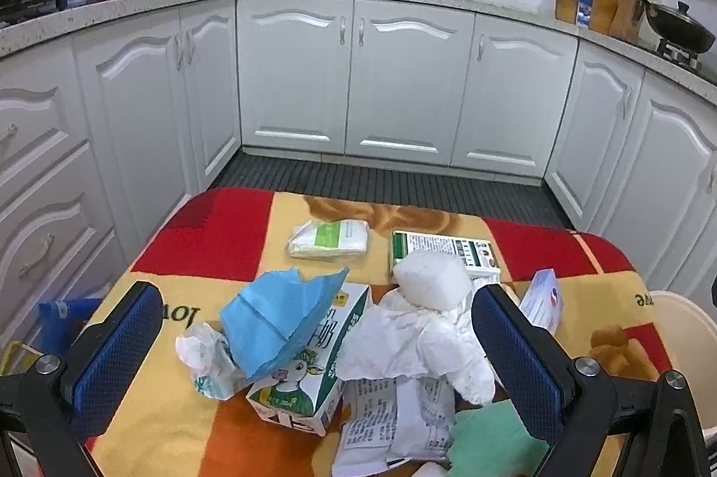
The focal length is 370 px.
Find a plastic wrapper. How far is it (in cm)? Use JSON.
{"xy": [344, 237], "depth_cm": 35.7}
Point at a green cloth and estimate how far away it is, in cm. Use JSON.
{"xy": [494, 448], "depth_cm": 15.2}
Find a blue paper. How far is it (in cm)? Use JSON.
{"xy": [274, 315], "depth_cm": 23.5}
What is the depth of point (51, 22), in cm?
44.6
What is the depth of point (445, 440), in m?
0.174
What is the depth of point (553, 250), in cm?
37.2
